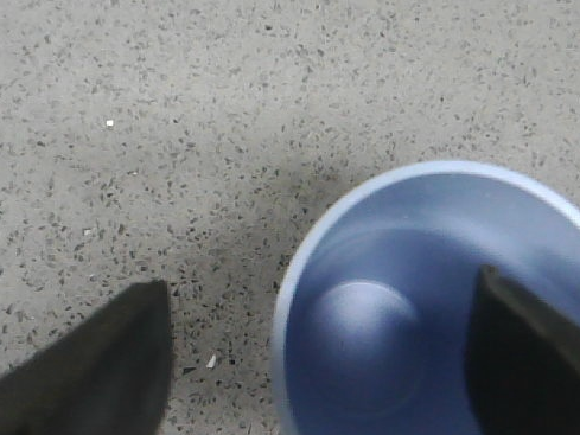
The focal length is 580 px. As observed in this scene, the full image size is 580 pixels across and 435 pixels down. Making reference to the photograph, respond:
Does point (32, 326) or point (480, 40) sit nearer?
point (32, 326)

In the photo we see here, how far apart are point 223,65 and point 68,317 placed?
0.112 m

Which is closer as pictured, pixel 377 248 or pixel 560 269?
pixel 560 269

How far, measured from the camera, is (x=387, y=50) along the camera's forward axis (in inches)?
9.62

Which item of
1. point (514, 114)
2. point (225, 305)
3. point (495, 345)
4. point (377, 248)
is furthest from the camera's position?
point (514, 114)

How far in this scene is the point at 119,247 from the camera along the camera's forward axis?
21.8 cm

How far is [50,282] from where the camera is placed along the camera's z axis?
213mm

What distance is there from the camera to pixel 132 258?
0.712ft

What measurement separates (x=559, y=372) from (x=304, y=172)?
0.508ft

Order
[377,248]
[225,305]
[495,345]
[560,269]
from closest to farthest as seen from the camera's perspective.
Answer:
[495,345]
[560,269]
[377,248]
[225,305]

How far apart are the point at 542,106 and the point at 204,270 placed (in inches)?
6.23

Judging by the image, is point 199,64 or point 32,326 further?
point 199,64

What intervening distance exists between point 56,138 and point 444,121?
15.4 centimetres

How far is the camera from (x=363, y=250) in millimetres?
193

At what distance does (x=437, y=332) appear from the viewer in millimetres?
212

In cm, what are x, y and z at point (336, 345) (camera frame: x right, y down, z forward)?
(1.7, 4.7, 21.6)

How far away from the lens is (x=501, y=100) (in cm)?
24.4

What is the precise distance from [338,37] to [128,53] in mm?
86

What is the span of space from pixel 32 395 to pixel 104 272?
14.4 centimetres

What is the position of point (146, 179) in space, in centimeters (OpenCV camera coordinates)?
(-5.4, -1.5, 22.4)

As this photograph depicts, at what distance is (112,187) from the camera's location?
8.74 inches

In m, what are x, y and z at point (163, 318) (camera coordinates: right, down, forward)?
(-0.023, 0.019, 0.111)

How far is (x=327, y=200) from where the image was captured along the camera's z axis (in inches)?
8.97
